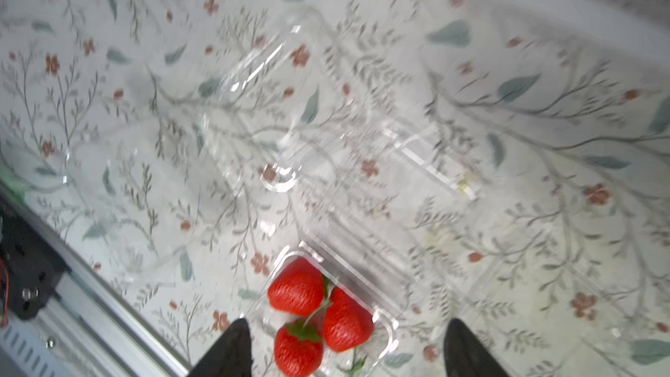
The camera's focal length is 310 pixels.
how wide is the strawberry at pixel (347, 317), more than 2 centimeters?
Yes
